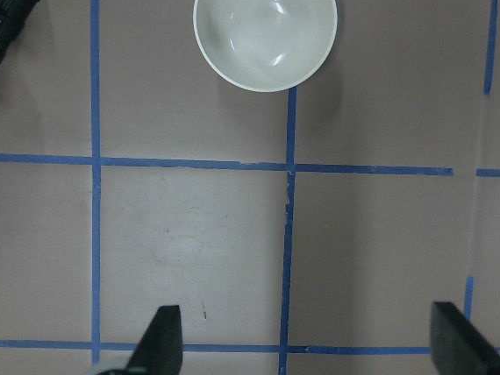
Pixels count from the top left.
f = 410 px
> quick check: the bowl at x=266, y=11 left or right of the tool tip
Left
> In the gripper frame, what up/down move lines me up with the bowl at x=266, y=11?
Up 208 millimeters
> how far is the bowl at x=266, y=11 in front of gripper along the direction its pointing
351 millimeters
